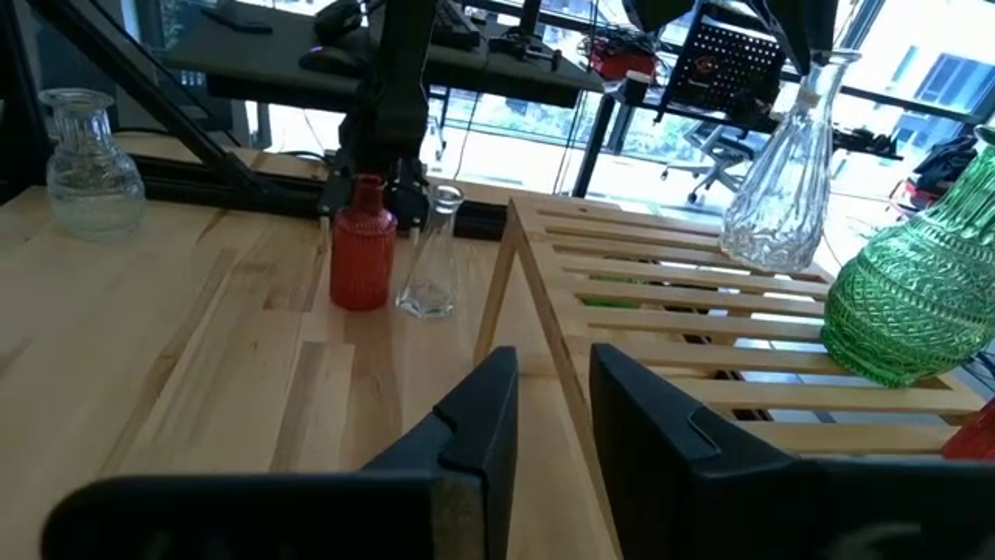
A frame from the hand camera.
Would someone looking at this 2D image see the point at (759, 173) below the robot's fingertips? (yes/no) No.
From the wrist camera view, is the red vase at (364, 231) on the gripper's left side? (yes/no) Yes
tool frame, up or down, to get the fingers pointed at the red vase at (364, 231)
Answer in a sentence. It's down.
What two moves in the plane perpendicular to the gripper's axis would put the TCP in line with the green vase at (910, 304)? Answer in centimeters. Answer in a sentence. It's 19.2cm to the right and 4.3cm down.
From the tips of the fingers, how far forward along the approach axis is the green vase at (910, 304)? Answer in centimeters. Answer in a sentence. I'd say 13.5cm.
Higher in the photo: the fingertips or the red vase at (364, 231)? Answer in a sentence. In the photo, the red vase at (364, 231) appears higher than the fingertips.
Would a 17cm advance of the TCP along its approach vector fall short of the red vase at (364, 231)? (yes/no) Yes
